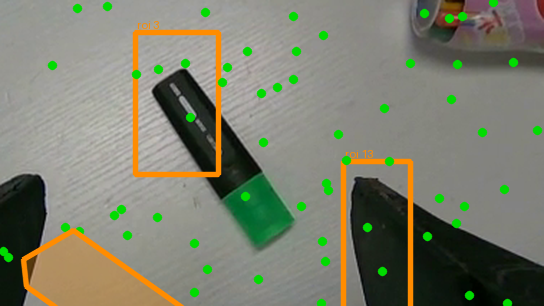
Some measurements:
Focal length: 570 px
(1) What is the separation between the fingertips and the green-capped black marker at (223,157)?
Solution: about 15.5 centimeters
